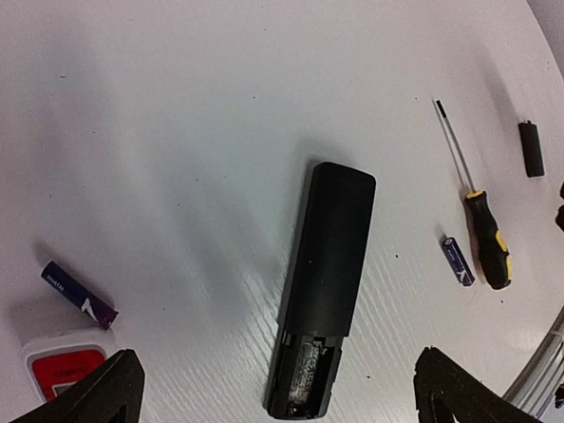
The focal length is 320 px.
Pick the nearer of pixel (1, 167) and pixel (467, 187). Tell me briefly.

That would be pixel (1, 167).

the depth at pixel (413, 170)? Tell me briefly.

The depth is 21 cm.

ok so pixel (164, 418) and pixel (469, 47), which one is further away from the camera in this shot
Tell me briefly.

It would be pixel (469, 47).

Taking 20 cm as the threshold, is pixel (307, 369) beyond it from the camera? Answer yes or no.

no

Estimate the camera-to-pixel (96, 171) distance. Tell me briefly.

14 cm from the camera.

